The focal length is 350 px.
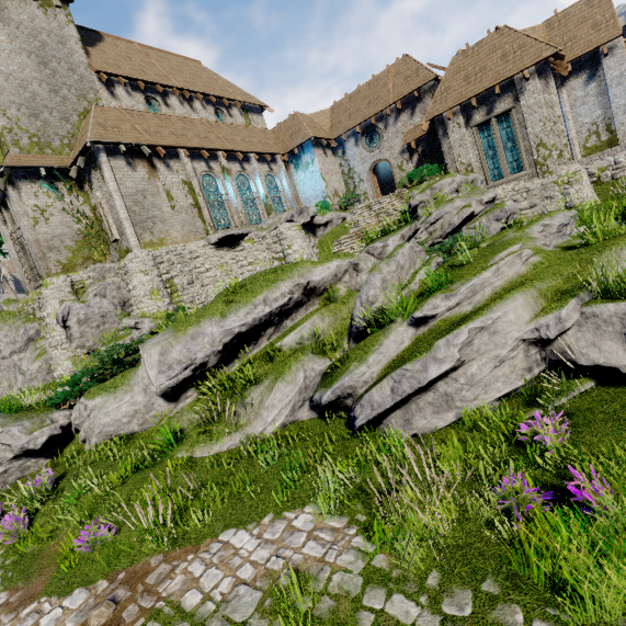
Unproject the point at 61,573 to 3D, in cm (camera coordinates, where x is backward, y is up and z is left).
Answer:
(-610, -450, 435)

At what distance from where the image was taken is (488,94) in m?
19.7

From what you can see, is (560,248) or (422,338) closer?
(422,338)

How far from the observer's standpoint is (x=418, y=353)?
6401mm

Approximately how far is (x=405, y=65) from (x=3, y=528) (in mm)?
31744

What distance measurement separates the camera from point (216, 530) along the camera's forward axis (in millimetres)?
5967

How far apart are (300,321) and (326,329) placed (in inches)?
35.6

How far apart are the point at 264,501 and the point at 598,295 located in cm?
672

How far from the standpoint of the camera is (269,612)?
423 centimetres

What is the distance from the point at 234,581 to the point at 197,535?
4.74 feet

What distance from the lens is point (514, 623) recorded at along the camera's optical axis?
11.1 ft

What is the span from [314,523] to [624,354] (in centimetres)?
534

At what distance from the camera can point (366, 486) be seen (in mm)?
5904

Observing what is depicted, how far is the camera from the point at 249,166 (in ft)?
84.6

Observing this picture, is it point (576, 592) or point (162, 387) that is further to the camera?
point (162, 387)

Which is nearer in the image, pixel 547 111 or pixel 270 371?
pixel 270 371

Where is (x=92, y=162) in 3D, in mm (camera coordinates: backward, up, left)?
(-18243, 8016, 11743)

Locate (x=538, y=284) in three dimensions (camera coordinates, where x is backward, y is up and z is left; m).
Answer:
(-6.47, 0.53, -4.11)

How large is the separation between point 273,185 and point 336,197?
515 cm

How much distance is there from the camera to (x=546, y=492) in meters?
4.36

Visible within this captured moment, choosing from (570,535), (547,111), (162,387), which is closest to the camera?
(570,535)

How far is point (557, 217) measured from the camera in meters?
8.72

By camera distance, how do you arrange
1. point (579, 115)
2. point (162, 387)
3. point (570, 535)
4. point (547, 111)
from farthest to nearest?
point (579, 115)
point (547, 111)
point (162, 387)
point (570, 535)
